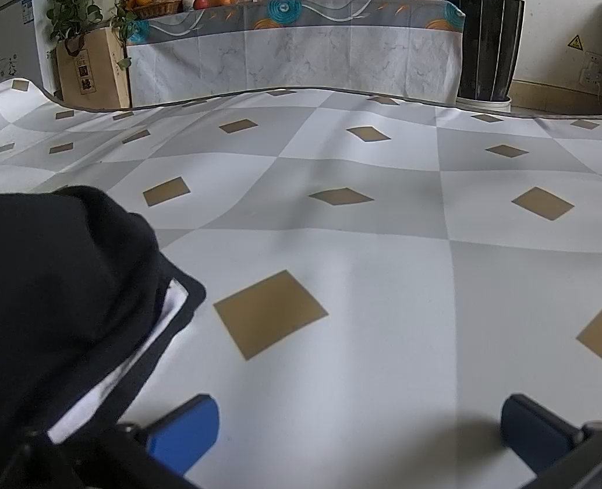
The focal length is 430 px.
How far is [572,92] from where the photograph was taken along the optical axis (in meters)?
1.52

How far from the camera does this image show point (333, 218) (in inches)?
12.44

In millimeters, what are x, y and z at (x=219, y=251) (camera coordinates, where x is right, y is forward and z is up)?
(-48, 256, -4)

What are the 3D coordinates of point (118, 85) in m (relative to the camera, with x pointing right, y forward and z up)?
(-0.710, 1.485, 0.619)

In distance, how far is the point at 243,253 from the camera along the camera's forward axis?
251mm

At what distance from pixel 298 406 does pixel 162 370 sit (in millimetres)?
63

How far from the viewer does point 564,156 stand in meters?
0.45

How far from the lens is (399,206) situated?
1.105 feet

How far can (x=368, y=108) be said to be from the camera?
620mm

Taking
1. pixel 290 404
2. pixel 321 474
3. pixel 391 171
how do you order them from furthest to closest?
pixel 391 171 → pixel 290 404 → pixel 321 474

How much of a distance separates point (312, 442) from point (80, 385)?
3.68 inches

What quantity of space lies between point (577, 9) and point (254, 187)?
176.0 centimetres

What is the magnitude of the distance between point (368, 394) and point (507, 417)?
5.3 cm

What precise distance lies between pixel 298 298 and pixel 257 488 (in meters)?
0.10

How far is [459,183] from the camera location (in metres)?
0.38

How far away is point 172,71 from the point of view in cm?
151.7

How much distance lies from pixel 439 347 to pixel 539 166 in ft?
1.15

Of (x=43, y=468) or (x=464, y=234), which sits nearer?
(x=43, y=468)

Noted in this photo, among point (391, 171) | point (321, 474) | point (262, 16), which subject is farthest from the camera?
point (262, 16)

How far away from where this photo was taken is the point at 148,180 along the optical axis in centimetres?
44.4

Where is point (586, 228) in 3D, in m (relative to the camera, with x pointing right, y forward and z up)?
(0.208, 0.270, 0.018)

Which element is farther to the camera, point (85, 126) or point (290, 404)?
point (85, 126)

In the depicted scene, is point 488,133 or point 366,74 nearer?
point 488,133
